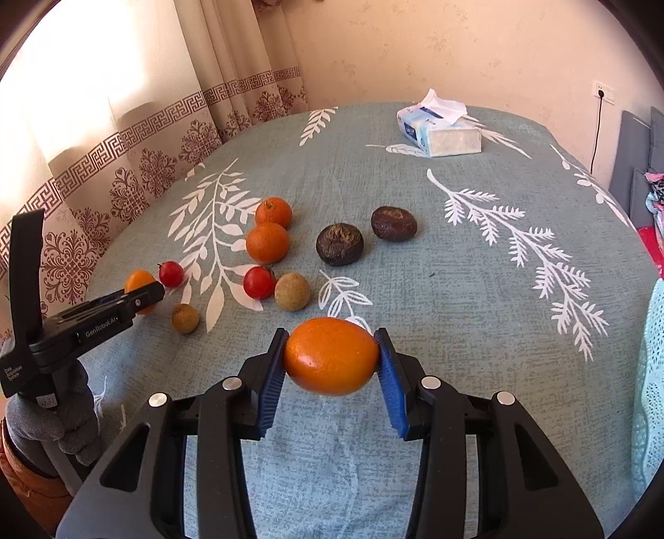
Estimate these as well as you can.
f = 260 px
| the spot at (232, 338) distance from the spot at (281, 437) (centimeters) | 8.9 |
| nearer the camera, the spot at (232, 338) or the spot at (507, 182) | spot at (232, 338) |
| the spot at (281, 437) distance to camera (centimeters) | 12.6 |
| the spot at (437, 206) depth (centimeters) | 24.0 |
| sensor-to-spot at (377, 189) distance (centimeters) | 28.0 |
